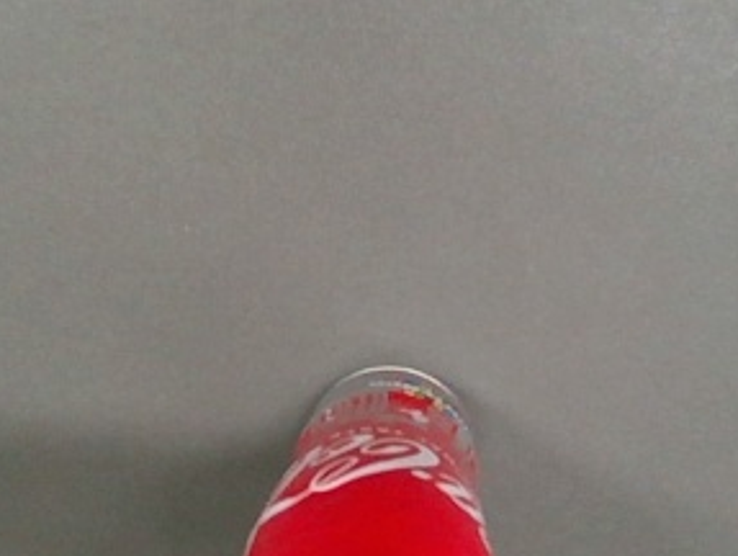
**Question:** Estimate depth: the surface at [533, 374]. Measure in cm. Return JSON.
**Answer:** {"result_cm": 30.4}

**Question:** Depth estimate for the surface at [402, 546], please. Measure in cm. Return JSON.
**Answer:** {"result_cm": 16.3}

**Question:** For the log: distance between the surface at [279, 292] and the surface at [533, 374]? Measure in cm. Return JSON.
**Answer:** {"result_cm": 8.2}

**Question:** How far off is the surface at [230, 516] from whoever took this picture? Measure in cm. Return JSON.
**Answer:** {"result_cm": 31.1}

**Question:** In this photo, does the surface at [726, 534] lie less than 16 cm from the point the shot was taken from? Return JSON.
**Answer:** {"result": false}

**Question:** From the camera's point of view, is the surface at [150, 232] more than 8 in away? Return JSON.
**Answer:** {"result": true}

